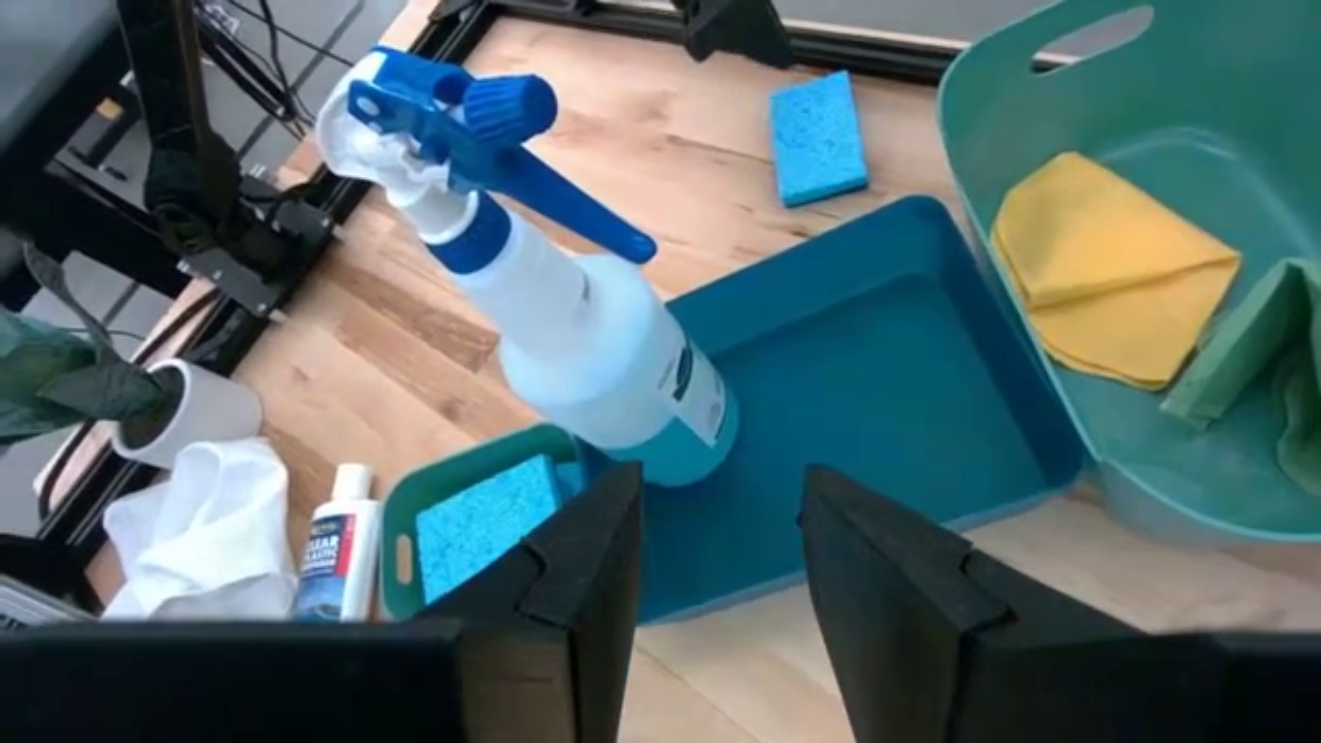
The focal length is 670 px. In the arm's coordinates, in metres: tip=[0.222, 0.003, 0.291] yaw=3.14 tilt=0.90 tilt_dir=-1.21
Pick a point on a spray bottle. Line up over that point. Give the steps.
Spray bottle: pixel (589, 339)
Where the gripper would land: (911, 641)
Error right in the image ≈ -0.108 m
Error up in the image ≈ 0.122 m
Image right, in the arm's axes = (cos(yaw), sin(yaw)) = (cos(3.14), sin(3.14)) = (-1.000, 0.002)
Image up, in the arm's axes = (-sin(yaw), cos(yaw)) = (-0.002, -1.000)
Move = error right * image right + error up * image up = -0.108 * (-1.000, 0.002) + 0.122 * (-0.002, -1.000) = (0.108, -0.122) m
Target = tip + move = (0.222, 0.003) + (0.108, -0.122) = (0.330, -0.119) m
Length of the move = sqrt(0.108^2 + (-0.122)^2) = 0.163 m
Already lined up (within 0.02 m)? 0.163 >= 0.02, so no
